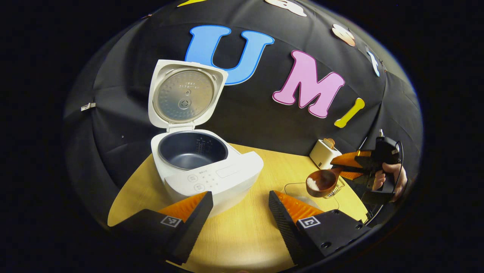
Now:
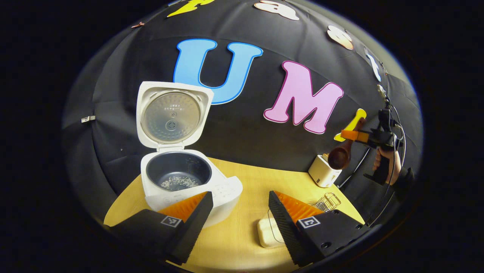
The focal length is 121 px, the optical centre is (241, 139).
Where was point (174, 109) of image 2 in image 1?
[189, 87]
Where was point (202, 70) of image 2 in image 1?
[215, 53]
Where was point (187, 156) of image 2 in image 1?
[199, 136]
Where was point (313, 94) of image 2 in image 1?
[317, 81]
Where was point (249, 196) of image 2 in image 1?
[259, 176]
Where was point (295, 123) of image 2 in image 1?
[301, 106]
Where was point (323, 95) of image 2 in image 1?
[327, 83]
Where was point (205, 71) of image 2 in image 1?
[218, 54]
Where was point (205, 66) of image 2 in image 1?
[218, 50]
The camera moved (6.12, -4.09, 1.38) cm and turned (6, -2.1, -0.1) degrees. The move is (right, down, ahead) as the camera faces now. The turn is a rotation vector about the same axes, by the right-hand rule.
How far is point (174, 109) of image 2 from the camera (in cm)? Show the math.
In image 1: (189, 87)
Lens distortion: too large to triangulate
Estimated depth ≈ 32.8 cm
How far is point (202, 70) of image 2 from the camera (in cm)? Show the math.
In image 1: (215, 53)
Lens distortion: too large to triangulate
Estimated depth ≈ 36.5 cm
